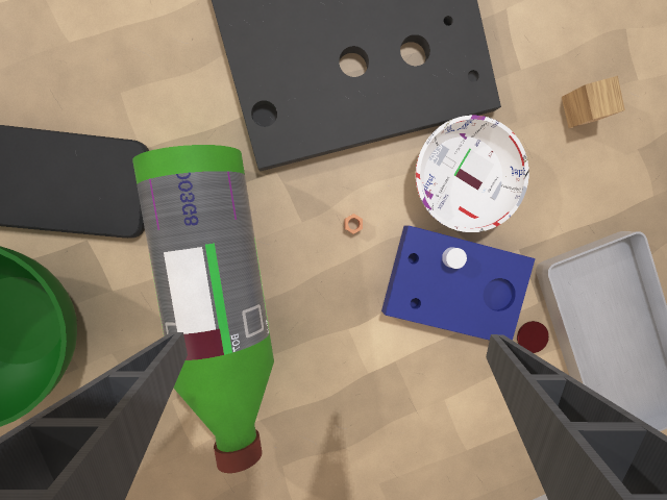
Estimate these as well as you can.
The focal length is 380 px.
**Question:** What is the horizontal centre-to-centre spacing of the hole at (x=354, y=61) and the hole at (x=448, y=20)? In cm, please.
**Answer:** 7 centimetres

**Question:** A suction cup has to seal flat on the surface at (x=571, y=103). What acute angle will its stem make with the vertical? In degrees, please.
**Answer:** 90 degrees

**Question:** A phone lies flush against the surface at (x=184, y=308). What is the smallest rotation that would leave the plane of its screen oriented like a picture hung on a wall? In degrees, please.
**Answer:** 75 degrees

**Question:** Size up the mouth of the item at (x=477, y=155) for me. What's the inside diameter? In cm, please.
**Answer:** 8 centimetres

